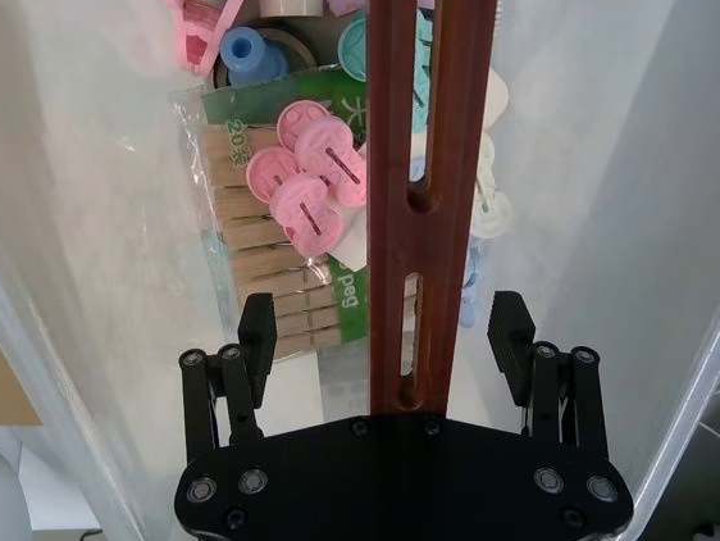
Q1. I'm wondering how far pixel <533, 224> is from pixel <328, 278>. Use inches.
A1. 4.7 inches.

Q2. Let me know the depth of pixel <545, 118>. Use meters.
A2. 0.250 meters.

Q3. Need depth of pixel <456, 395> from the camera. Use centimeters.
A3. 31.6 centimeters.

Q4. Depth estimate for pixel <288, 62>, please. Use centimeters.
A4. 23.6 centimeters.

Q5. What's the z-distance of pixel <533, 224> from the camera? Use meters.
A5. 0.282 meters.

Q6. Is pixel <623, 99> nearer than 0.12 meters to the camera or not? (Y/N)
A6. N.

